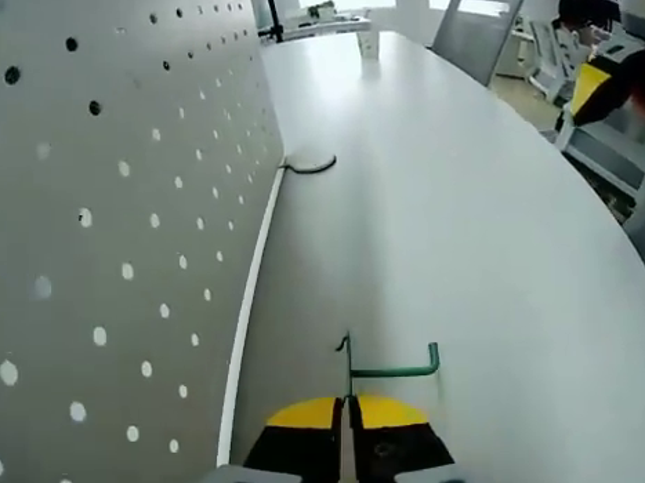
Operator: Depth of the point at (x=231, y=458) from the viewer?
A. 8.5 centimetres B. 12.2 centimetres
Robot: B. 12.2 centimetres
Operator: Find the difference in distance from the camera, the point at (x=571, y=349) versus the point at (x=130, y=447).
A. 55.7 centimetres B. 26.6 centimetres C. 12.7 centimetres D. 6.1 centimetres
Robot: D. 6.1 centimetres
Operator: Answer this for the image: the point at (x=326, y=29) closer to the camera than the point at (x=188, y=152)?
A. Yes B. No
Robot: B. No
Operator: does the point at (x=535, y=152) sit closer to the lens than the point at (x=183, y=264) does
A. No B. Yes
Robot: A. No
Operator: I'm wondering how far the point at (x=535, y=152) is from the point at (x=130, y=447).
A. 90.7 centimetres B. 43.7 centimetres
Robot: B. 43.7 centimetres
